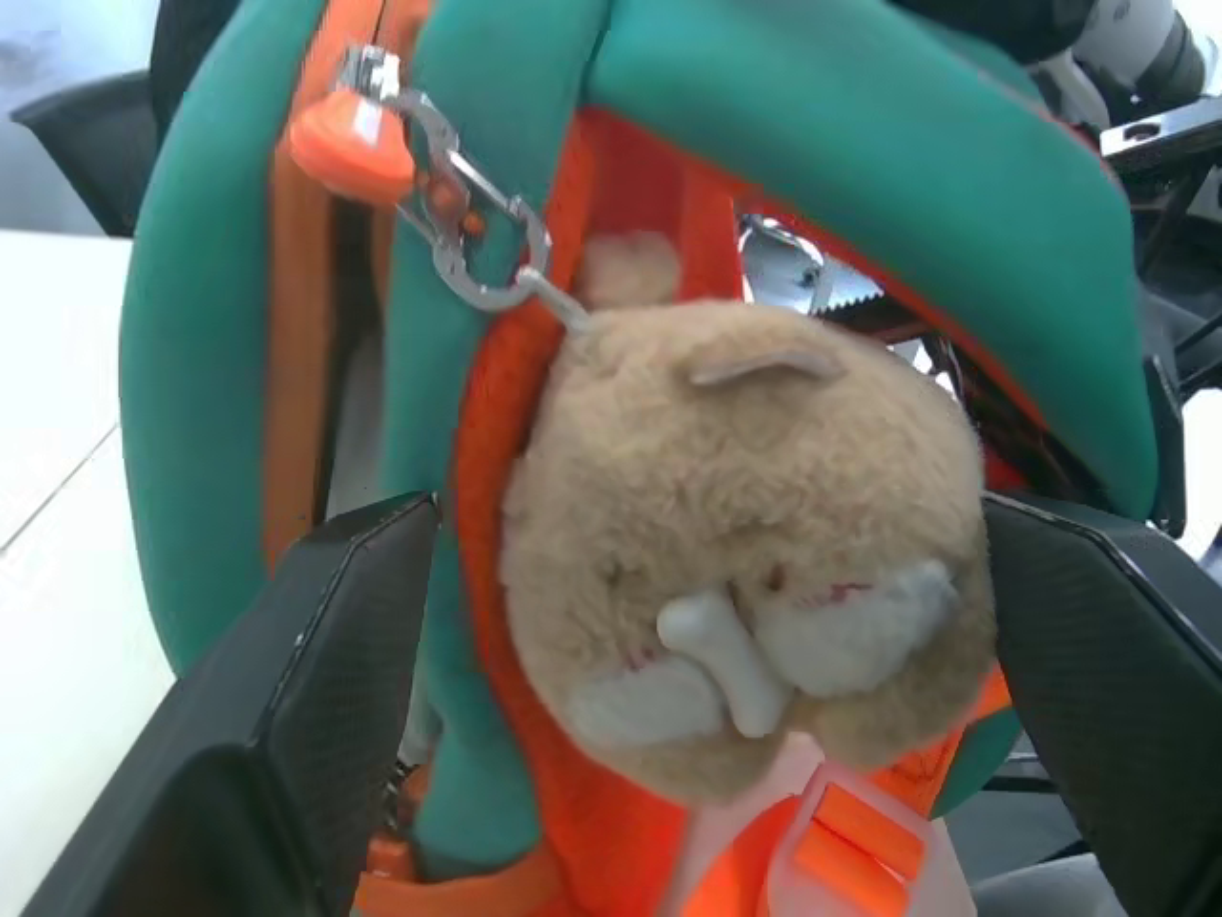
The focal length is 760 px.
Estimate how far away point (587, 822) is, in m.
0.137
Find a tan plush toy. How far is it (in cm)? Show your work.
Location: (745, 558)
Endpoints: (516, 469), (993, 625)
Apparent span = sqrt((993 - 516)^2 + (625 - 469)^2) = 502 px
Real span ≈ 6.1 cm
Distance from the camera = focal length * real span / apparent span = 760 * 6.1 / 502 = 9.2 cm
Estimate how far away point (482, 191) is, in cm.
9.2
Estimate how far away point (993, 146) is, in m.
0.092
